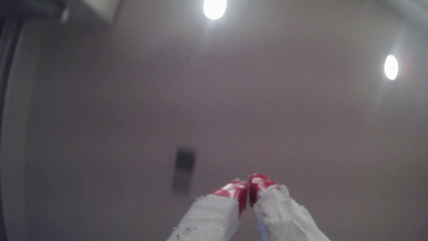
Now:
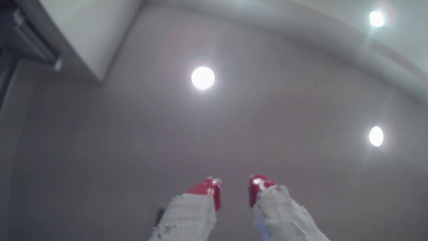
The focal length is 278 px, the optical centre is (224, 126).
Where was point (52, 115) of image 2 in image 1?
[62, 65]
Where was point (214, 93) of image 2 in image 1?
[226, 23]
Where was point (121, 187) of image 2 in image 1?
[138, 125]
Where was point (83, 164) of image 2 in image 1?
[97, 108]
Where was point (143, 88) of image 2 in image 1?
[154, 23]
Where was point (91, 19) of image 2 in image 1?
out of view
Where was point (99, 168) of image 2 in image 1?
[114, 109]
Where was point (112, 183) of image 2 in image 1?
[128, 122]
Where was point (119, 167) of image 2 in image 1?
[134, 105]
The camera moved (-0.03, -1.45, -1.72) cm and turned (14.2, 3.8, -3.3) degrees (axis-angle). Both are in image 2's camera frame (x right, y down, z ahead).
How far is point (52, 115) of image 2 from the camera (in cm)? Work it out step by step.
Same point in image 1: (62, 65)
Lens distortion: too large to triangulate
Depth ≈ 80.8 cm
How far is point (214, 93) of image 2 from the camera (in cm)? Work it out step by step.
Same point in image 1: (226, 23)
Lens distortion: too large to triangulate
Depth ≈ 89.3 cm
